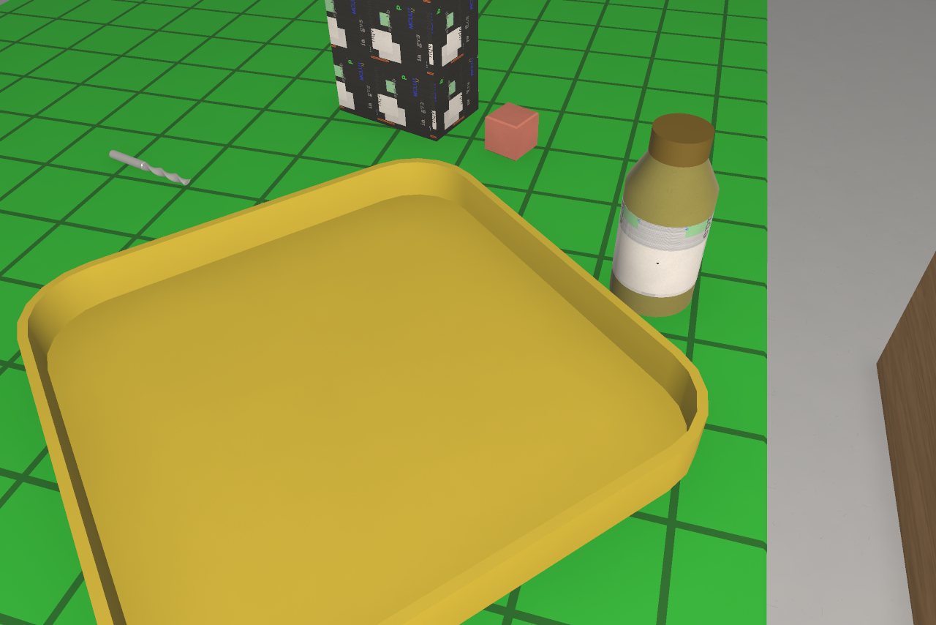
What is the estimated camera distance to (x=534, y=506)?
0.329m

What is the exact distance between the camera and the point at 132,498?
33.5cm

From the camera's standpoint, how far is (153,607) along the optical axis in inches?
11.74

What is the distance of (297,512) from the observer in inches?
12.94

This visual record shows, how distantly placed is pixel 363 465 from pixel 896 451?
3.296 ft

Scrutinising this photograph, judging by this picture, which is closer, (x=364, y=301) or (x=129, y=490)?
(x=129, y=490)

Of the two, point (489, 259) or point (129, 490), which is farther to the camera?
point (489, 259)

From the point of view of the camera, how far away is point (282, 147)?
1.841ft

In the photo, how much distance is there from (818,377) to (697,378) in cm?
99.1

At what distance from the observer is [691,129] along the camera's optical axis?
0.365m

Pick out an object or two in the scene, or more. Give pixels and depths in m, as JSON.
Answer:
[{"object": "cube", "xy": [511, 131], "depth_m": 0.528}]

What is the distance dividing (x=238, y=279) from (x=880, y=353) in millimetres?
1166

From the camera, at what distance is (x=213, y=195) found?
515 millimetres

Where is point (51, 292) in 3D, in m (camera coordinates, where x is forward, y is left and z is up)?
(0.404, 0.225, 0.011)

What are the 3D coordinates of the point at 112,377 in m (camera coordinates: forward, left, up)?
(0.389, 0.185, -0.034)

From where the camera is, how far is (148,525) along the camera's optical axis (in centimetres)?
32.5

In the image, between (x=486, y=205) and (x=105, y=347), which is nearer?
(x=105, y=347)

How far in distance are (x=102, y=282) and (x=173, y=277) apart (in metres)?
0.039
